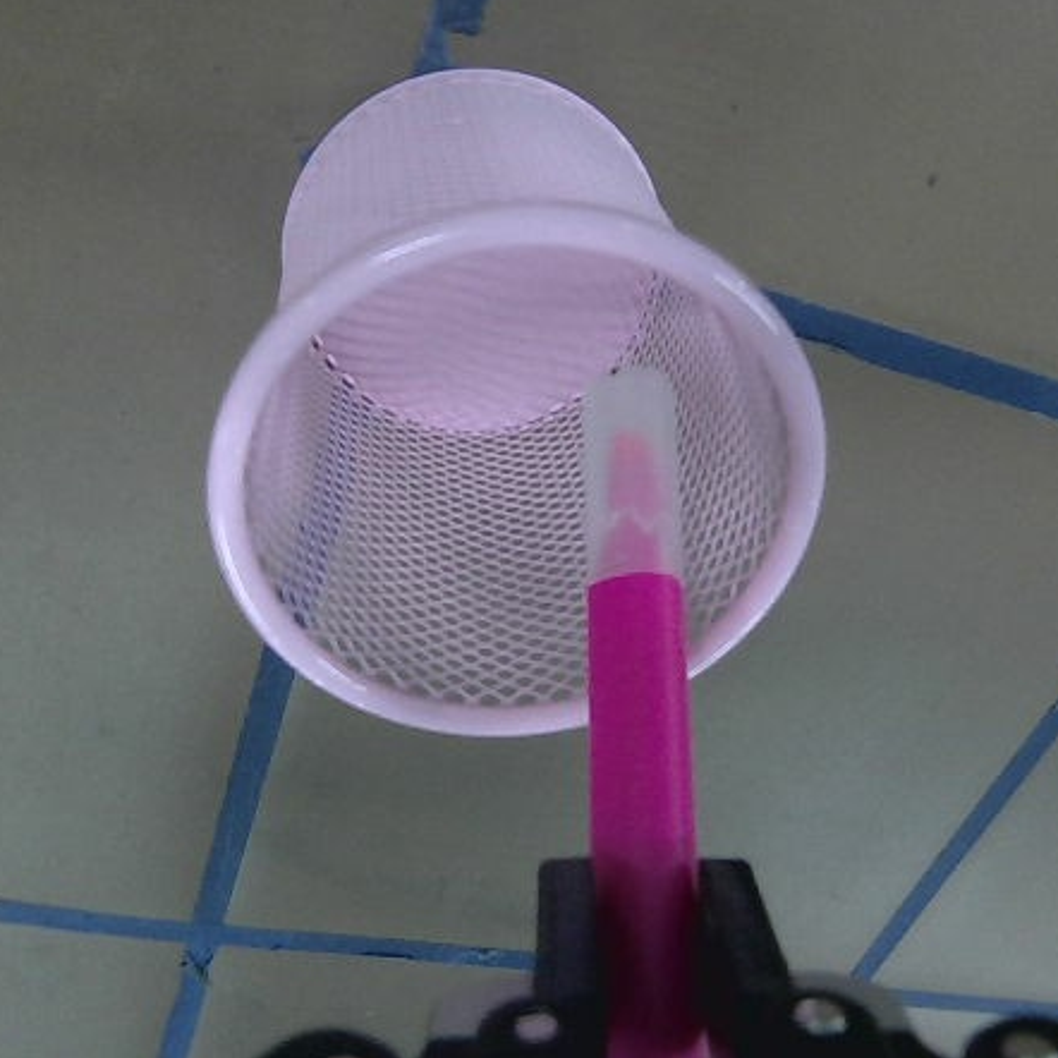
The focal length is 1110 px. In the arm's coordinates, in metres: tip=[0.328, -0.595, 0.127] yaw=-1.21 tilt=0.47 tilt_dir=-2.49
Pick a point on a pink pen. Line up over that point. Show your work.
Pink pen: pixel (642, 671)
Going straight down, the gripper lands at: (528, 470)
Error right in the picture: about 0.001 m
Error up in the picture: about 0.035 m (as if seen from straight overhead; perspective puts the point's pixel below the landing spot)
Picture right, in the arm's axes = (cos(yaw), sin(yaw)) = (cos(-1.21), sin(-1.21)) = (0.353, -0.936)
Picture up, in the arm's axes = (-sin(yaw), cos(yaw)) = (0.936, 0.353)
Move = error right * picture right + error up * picture up = 0.001 * (0.353, -0.936) + 0.035 * (0.936, 0.353) = (0.033, 0.011) m
New position = tip + move = (0.328, -0.595) + (0.033, 0.011) = (0.361, -0.584) m
Distance to move = sqrt(0.033^2 + 0.011^2) = 0.035 m
Lined up before moving (within 0.02 m)? 0.035 >= 0.02, so no
